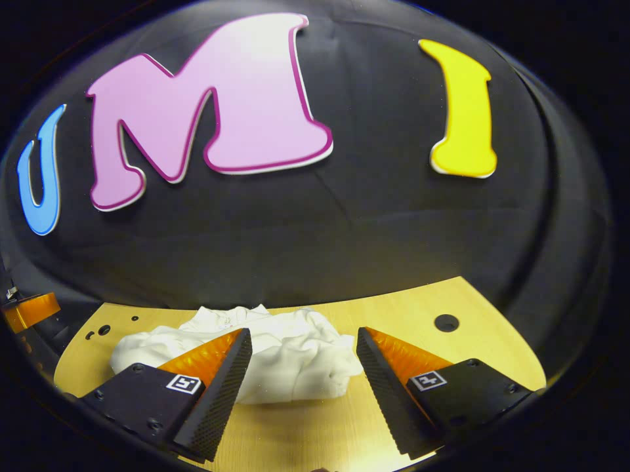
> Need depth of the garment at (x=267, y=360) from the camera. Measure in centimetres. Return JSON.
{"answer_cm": 29.4}
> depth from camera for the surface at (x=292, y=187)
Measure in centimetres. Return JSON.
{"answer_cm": 26.1}
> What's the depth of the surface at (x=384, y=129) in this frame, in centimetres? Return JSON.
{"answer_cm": 23.6}
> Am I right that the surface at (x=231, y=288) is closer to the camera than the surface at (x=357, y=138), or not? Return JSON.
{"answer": false}
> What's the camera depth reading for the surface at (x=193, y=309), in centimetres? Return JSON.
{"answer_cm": 41.5}
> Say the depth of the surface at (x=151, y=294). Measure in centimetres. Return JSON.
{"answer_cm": 36.4}
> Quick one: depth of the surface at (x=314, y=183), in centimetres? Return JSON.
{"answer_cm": 26.4}
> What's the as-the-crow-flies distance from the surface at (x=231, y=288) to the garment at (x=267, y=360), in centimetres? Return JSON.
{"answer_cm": 17.0}
